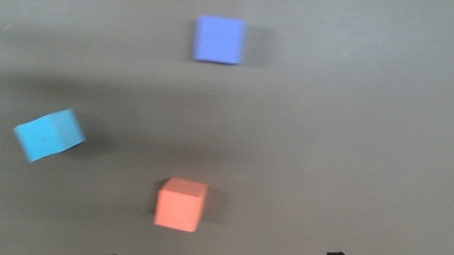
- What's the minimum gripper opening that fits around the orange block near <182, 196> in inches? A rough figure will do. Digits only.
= 3
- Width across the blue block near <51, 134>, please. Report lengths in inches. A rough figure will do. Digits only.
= 2
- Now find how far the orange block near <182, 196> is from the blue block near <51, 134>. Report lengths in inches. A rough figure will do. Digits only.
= 9
